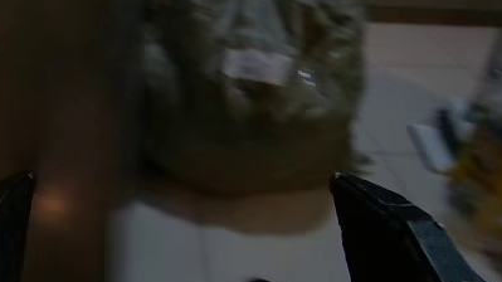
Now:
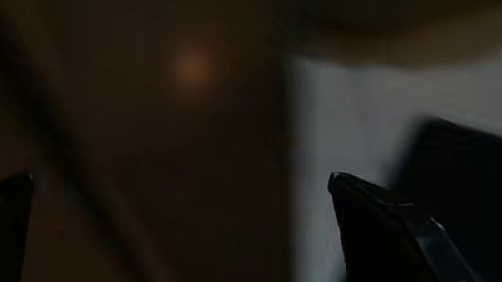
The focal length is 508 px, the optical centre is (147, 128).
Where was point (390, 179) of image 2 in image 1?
out of view
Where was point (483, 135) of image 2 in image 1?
out of view
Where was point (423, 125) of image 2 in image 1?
out of view
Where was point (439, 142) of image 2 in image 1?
out of view
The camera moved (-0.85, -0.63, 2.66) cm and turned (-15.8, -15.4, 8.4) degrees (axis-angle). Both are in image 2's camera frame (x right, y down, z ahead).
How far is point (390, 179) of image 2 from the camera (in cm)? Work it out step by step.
In image 1: out of view, so can't triangulate
Estimated depth ≈ 89.9 cm
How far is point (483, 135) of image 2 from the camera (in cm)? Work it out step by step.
In image 1: out of view, so can't triangulate
Estimated depth ≈ 91.0 cm
